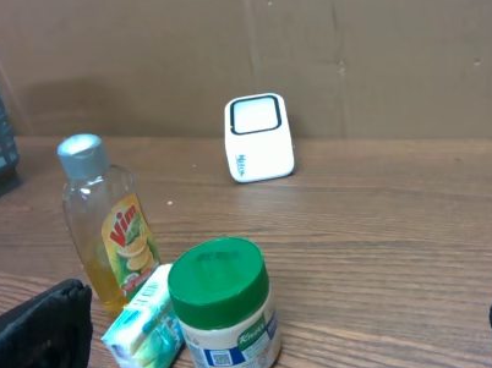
Which of the two, the yellow bottle or the container at (218, 276), is farther from the gripper's fingertips right now? -> the yellow bottle
Is the small code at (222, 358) found to the left or right of the yellow bottle in this wrist-cam image? -> right
To get to the small code, what vertical direction in the photo does the container at (218, 276) need to move in? -> down
